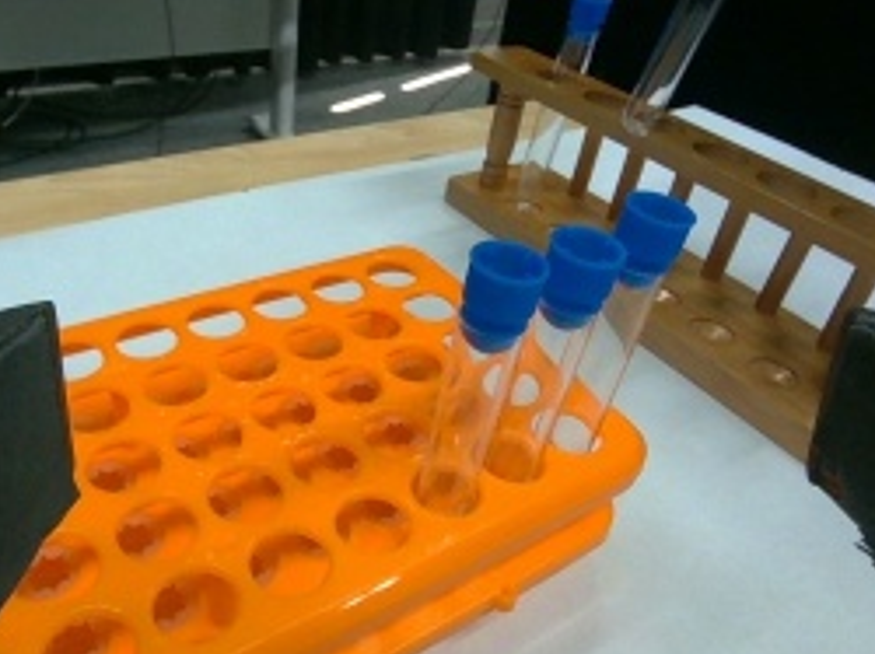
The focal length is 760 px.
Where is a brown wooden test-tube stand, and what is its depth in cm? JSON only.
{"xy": [726, 333], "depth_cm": 32.6}
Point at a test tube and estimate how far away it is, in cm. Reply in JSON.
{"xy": [509, 267], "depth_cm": 15.3}
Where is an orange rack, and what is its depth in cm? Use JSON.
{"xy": [246, 575], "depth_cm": 16.6}
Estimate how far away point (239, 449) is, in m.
0.197
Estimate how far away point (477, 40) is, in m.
2.784
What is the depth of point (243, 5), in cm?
174.0
